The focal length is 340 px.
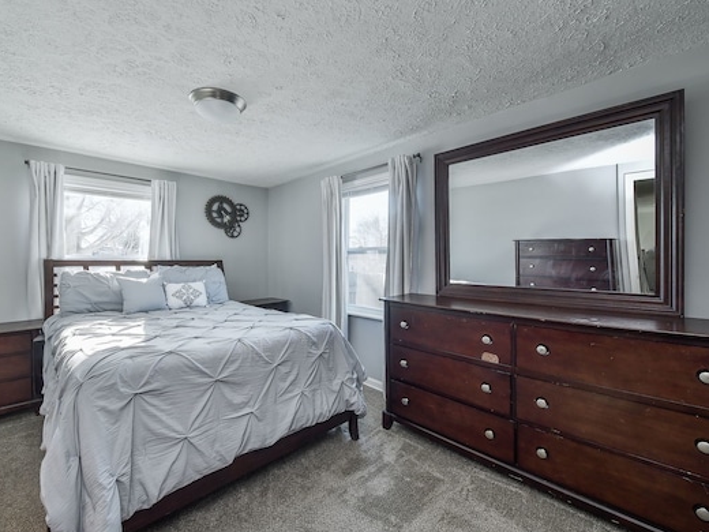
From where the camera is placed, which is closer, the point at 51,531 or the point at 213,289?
the point at 51,531

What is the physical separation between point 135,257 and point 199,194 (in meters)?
1.04

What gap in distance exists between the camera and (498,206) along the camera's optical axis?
99.8 inches

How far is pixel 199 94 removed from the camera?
1.98m

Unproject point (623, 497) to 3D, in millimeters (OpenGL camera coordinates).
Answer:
(1209, -1049, -1678)

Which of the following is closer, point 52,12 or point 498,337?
point 52,12

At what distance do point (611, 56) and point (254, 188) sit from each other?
3782mm

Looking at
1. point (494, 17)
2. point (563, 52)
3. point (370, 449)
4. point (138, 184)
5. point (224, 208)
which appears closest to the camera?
point (494, 17)

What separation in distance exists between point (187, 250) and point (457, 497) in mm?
3496

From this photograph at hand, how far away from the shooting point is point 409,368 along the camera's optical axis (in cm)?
244

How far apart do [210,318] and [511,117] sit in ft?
8.80

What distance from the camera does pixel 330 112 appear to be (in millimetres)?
2409

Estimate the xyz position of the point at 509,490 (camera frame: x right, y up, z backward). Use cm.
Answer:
(83, -123, -196)

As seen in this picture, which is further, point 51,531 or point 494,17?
point 494,17

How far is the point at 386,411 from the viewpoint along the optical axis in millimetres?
2597

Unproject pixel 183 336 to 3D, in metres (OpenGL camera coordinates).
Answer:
(-1.05, -0.42, -1.95)

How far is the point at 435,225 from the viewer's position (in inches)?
111

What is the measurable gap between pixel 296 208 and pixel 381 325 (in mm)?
1882

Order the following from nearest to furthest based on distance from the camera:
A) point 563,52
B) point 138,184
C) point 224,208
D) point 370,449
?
point 563,52 → point 370,449 → point 138,184 → point 224,208

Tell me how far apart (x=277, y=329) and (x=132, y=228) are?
2.46 meters

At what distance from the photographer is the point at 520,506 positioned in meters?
1.84

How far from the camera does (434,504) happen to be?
1829 millimetres

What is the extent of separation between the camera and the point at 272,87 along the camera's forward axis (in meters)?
2.01
